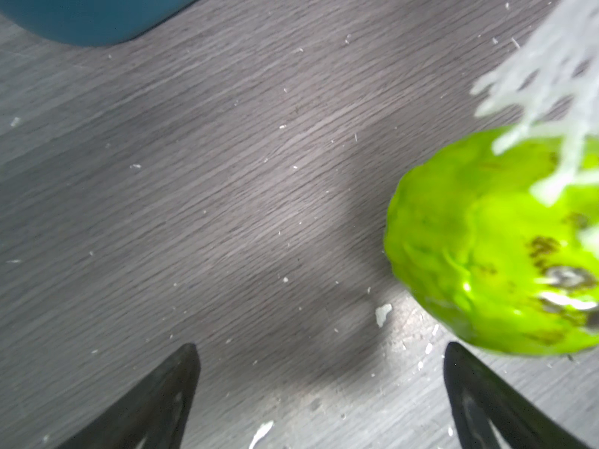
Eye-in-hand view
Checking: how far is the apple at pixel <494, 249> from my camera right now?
56 mm
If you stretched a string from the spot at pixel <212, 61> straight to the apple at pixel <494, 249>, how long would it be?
132 mm
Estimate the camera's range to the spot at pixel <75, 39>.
109 mm
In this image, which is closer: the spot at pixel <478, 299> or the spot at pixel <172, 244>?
the spot at pixel <478, 299>
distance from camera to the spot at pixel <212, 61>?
119 mm
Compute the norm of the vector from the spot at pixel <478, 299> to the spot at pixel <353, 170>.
76 mm
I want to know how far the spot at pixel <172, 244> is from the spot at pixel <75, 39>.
89 mm
